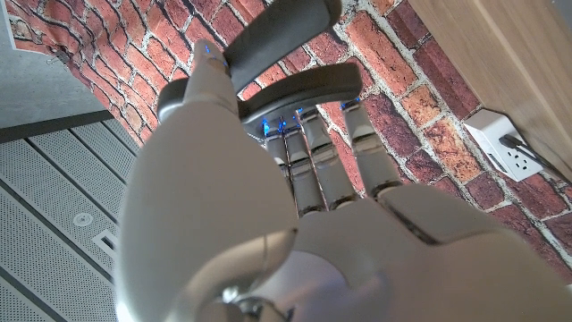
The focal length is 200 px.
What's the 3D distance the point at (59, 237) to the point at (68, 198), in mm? 202 millimeters.
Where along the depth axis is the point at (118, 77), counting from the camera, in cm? 66.1 centimeters.
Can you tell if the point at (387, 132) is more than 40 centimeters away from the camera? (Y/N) Y.
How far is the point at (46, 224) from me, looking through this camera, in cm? 96.6 centimeters.
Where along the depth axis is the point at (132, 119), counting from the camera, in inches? 28.4 inches.
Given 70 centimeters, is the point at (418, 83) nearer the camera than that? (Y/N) Y.
